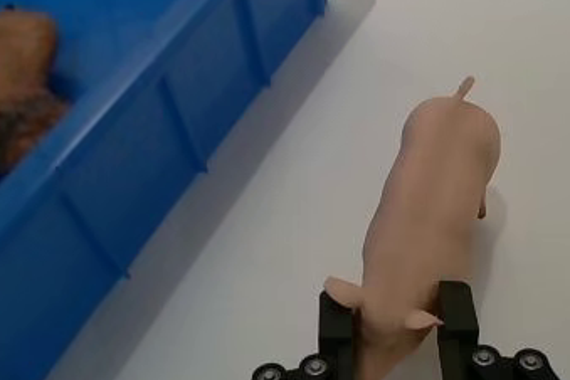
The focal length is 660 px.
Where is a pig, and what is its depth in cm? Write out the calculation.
Position in the image: (417, 244)
Edges: (374, 215), (471, 264)
Apparent size = √((471 − 374)² + (264 − 215)²) = 109 px
Real size ≈ 3.1 cm
Depth = focal length × real size / apparent size = 660 × 3.1 / 109 = 18.8 cm
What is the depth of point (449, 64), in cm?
27.9
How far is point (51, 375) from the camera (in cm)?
20.2
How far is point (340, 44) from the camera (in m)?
0.288
